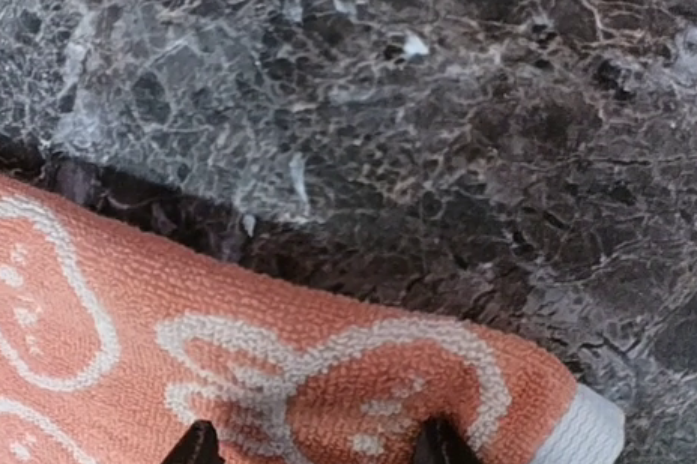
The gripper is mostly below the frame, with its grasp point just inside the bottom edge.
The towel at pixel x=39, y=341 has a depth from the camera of 11.0 centimeters.
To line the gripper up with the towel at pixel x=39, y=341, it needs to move 6.9 centimeters to the left.
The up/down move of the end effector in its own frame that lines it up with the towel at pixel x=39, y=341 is 0.5 centimeters up.
